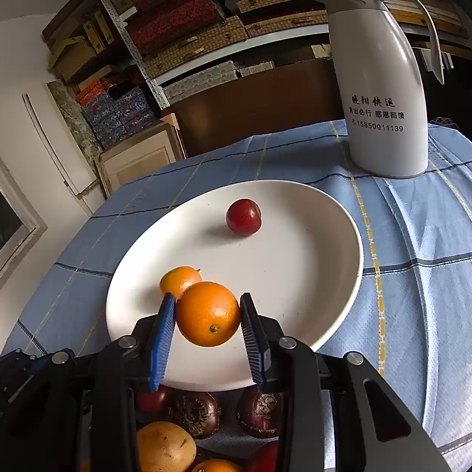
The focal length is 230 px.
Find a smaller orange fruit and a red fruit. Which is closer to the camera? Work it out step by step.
Smaller orange fruit: at (178, 280), depth ≈ 20.4 cm
Red fruit: at (243, 217), depth ≈ 24.2 cm
Comparison: 20.4 < 24.2
Closer to the camera: smaller orange fruit
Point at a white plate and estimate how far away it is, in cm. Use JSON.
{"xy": [337, 286], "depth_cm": 15.2}
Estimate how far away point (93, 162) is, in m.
1.38
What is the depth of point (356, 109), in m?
0.22
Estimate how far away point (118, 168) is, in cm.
130.8
